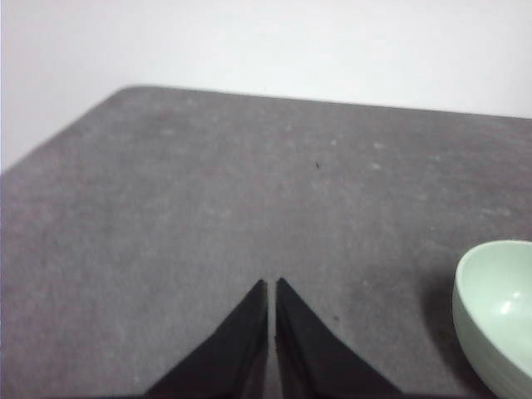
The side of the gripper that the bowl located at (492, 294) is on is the right.
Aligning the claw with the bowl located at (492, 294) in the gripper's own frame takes 155 mm to the right and 86 mm down.
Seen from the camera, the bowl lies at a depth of 269 mm.
